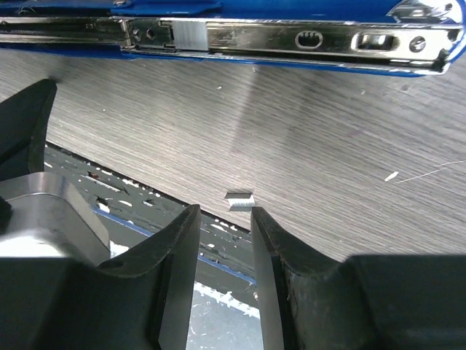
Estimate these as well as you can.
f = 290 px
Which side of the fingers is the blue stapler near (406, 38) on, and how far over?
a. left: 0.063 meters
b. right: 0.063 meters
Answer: b.
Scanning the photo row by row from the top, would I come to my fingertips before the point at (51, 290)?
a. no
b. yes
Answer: b.
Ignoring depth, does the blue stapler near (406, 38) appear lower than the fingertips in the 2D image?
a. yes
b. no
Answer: b.
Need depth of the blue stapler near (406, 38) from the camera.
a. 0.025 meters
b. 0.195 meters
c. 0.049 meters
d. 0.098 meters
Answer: d.
